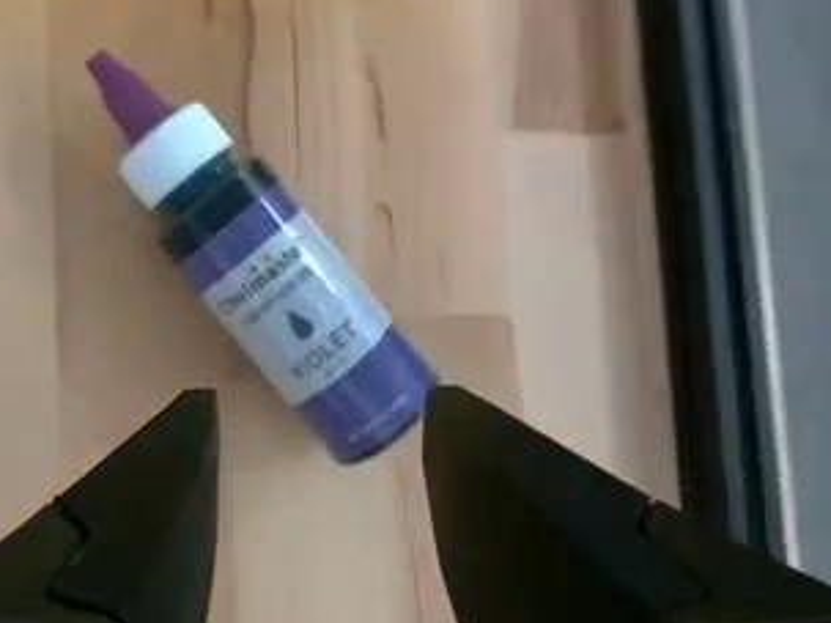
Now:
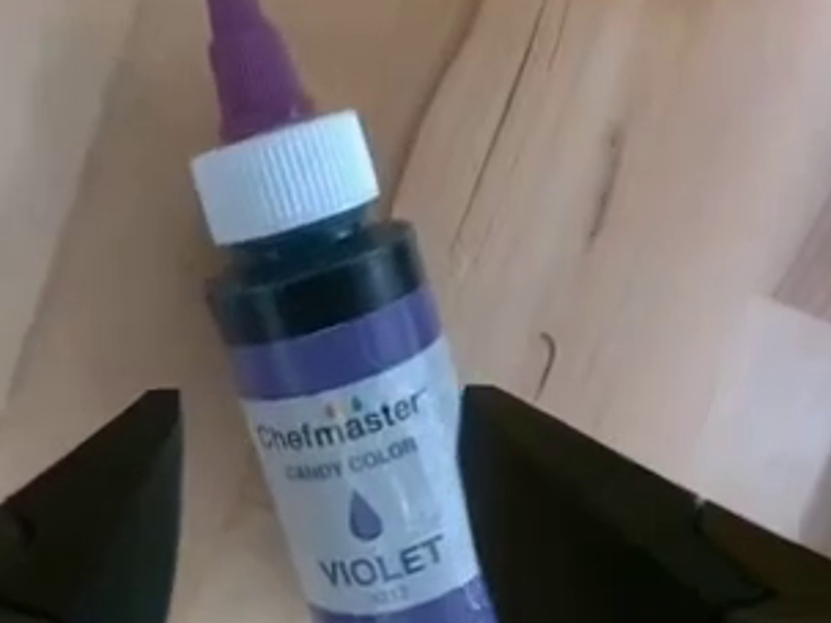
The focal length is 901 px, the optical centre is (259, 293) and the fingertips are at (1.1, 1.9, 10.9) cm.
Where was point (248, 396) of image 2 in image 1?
[203, 289]
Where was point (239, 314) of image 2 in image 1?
[178, 238]
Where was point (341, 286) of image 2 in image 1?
[229, 195]
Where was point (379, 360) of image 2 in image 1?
[269, 228]
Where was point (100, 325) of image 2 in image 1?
[104, 302]
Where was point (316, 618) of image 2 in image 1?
[303, 412]
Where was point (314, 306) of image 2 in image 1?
[217, 212]
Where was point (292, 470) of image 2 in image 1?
[247, 318]
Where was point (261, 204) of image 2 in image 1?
[165, 170]
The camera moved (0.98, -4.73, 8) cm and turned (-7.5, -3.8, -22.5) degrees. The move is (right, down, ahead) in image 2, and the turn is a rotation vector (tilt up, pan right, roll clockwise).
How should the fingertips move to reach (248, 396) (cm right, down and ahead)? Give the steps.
In image 1: (203, 289)
Lens distortion: small
Corrected for the turn = (203, 289) rotated by (7.5, 3.8, 22.5) degrees = (290, 164)
Parallax in y = 164 − 396 = -232 px
Pixels from centre = 164 − 293 = -129 px
Depth = (focal length × move down − pixels from centre × move ahead) ÷ parallax = (901 × (-4.73) − (-129) × 8) ÷ (-232) = (-4261.73 − (-1032)) ÷ (-232) = -3229.73 ÷ (-232) = 13.9 cm
Right of the camera = (x − centre x) × depth ÷ focal length = (248 − 259) × 13.9 ÷ 901 = -0.2 cm
Down from the camera = (y − centre y) × depth ÷ focal length = (396 − 293) × 13.9 ÷ 901 = 1.6 cm
Offset = (right, down, depth) − fingertips = (-0.2, 1.6, 13.9) − (1.1, 1.9, 10.9) = (-1.3, -0.3, 3.0) cm
Between the fingers? no
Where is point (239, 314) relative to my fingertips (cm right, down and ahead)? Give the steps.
In image 1: (178, 238)
Lens distortion: small
Corrected for the turn = (178, 238) rotated by (7.5, 3.8, 22.5) degrees = (286, 106)
Parallax in y = 106 − 314 = -208 px
Pixels from centre = 106 − 293 = -187 px
Depth = (focal length × move down − pixels from centre × move ahead) ÷ parallax = (901 × (-4.73) − (-187) × 8) ÷ (-208) = (-4261.73 − (-1496)) ÷ (-208) = -2765.73 ÷ (-208) = 13.3 cm
Right of the camera = (x − centre x) × depth ÷ focal length = (239 − 259) × 13.3 ÷ 901 = -0.3 cm
Down from the camera = (y − centre y) × depth ÷ focal length = (314 − 293) × 13.3 ÷ 901 = 0.3 cm
Offset = (right, down, depth) − fingertips = (-0.3, 0.3, 13.3) − (1.1, 1.9, 10.9) = (-1.4, -1.6, 2.4) cm
Between the fingers? no
